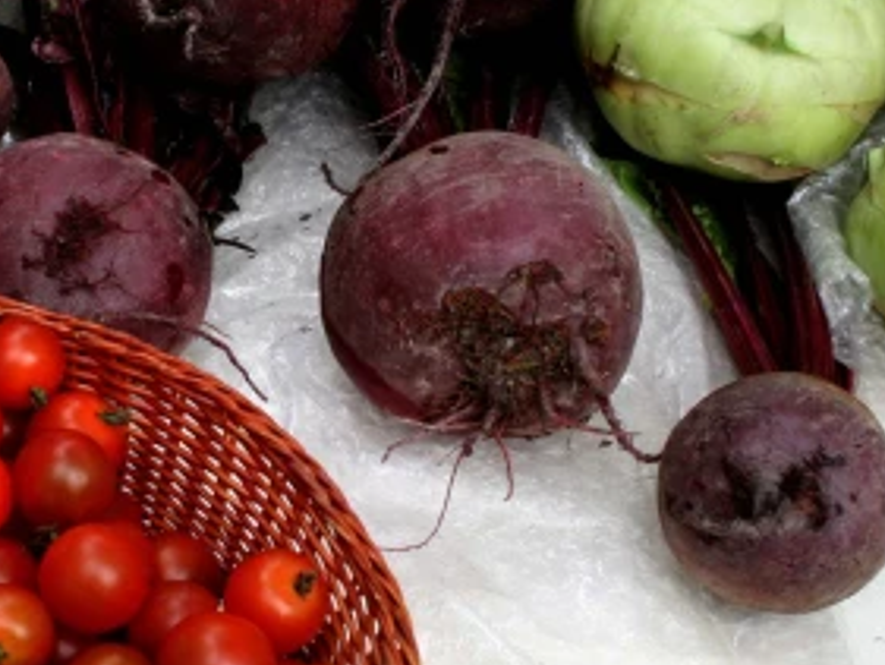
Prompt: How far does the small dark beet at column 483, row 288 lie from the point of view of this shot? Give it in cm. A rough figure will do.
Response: 63 centimetres, roughly.

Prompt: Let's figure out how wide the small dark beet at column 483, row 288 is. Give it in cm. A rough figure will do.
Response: Just about 10 centimetres.

